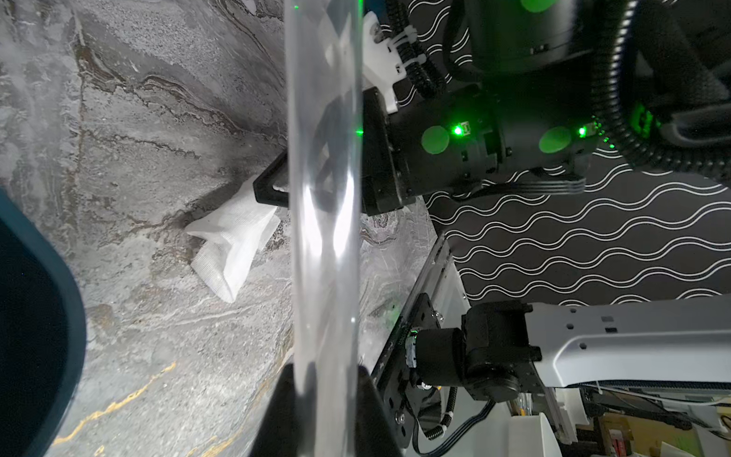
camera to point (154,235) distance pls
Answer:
Close to 18.6 cm.
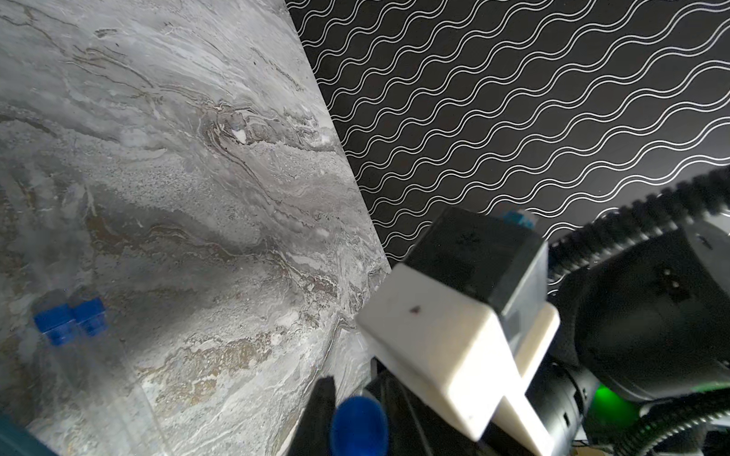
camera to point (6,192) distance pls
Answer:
Close to 18.0 cm.
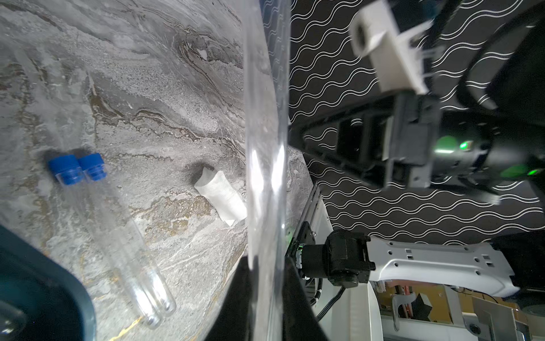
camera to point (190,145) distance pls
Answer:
Close to 26.0 cm.
